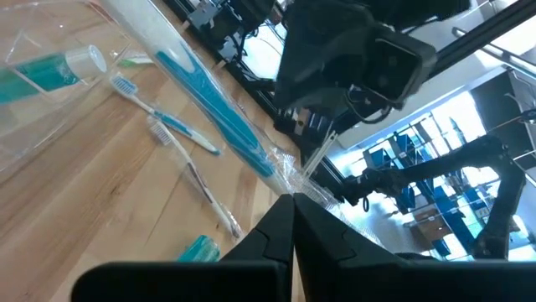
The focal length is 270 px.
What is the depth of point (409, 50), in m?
0.214
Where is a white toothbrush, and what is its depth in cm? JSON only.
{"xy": [126, 87], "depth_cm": 33.6}
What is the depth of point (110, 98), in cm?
32.2
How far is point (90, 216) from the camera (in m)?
0.240
